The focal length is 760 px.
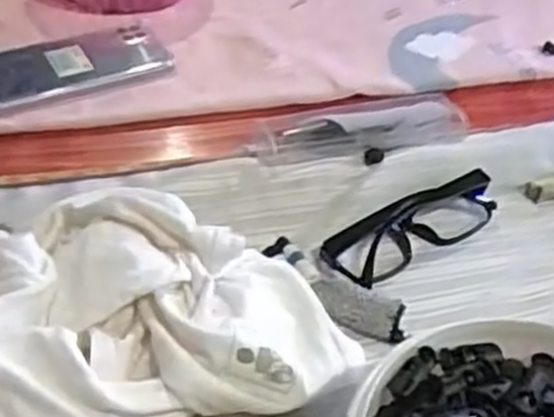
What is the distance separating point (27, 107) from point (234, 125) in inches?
7.28

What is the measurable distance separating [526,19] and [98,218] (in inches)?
22.31

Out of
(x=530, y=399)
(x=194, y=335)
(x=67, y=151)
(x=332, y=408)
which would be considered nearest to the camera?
(x=530, y=399)

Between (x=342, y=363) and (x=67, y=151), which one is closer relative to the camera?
(x=342, y=363)

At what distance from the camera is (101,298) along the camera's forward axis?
382 millimetres

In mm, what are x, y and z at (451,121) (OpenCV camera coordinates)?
(136, -68, 608)

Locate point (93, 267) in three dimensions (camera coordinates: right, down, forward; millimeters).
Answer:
(-99, 32, 398)

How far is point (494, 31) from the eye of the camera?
2.564ft

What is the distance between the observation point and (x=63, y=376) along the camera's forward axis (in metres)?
0.349

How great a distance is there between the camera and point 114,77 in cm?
67.2

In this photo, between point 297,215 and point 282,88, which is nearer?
point 297,215

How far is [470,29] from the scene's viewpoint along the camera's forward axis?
2.555ft

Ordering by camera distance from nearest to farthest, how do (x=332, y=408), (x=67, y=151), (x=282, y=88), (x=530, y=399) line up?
1. (x=530, y=399)
2. (x=332, y=408)
3. (x=67, y=151)
4. (x=282, y=88)

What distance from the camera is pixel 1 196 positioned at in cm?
52.7

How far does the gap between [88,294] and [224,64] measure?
1.205 feet

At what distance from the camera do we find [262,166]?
0.556 m

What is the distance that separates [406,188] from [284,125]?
0.372ft

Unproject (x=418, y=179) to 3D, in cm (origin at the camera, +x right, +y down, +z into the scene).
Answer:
(9.9, -2.0, 54.2)

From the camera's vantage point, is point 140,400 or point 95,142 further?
point 95,142

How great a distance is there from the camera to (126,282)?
1.267 feet

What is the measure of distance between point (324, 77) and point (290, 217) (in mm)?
186

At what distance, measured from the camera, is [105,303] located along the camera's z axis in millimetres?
380

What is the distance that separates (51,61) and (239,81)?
0.566ft
